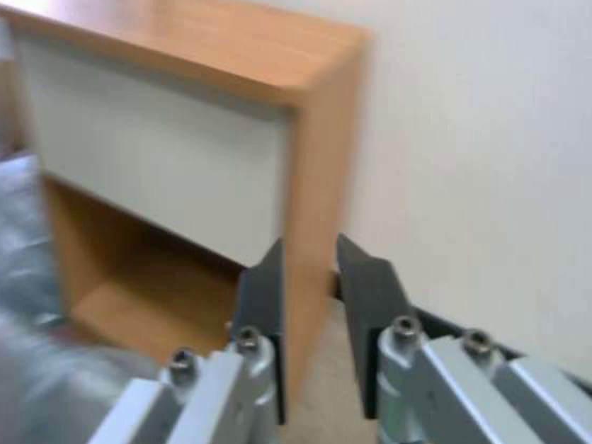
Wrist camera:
distance camera to the point at x=576, y=101: 20.4 inches.
the point at x=277, y=29 depth estimate: 18.3 inches.
3D distance between the point at x=576, y=101 and the point at x=277, y=29: 17.6 inches.
the point at x=85, y=12 distance to camera: 15.3 inches.
nearer to lens (the point at x=71, y=265 / the point at x=486, y=277): The point at x=71, y=265.
the point at x=71, y=265 distance from the point at x=85, y=12: 12.4 inches.
depth of the point at x=209, y=309: 24.8 inches.
the point at x=413, y=197 depth estimate: 25.8 inches.
